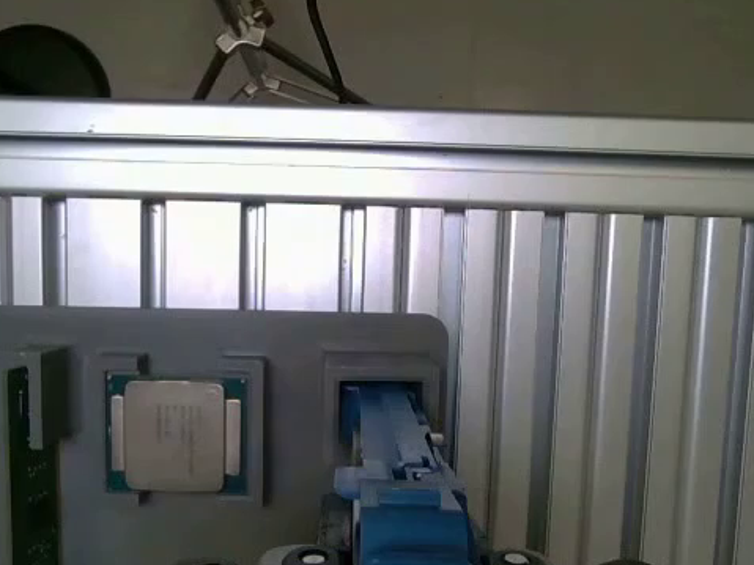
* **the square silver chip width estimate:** 3.7 cm
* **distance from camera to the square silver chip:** 22.7 cm
